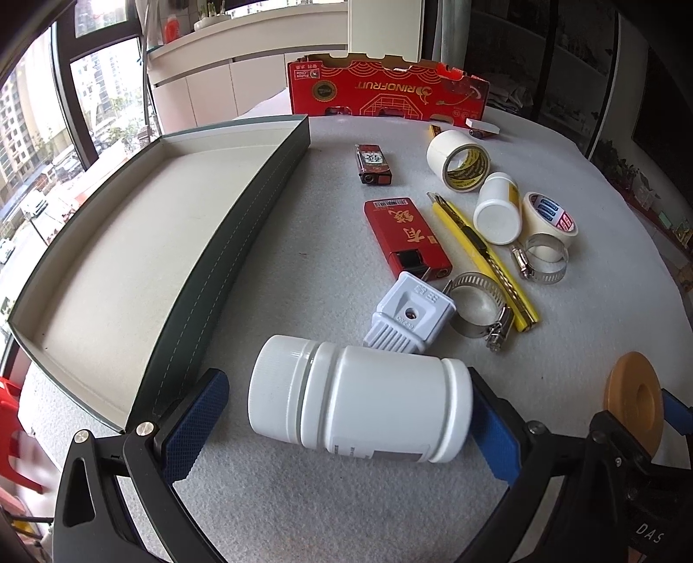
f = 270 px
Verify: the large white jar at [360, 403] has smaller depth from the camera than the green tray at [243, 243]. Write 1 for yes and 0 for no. 1
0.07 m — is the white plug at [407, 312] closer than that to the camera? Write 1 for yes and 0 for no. 0
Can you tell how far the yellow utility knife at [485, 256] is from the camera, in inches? 5.8 in
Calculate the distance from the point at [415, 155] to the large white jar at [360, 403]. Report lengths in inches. 9.9 in
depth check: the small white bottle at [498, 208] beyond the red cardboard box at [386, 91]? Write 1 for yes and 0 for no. 0
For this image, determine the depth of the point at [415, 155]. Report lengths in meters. 0.238 m
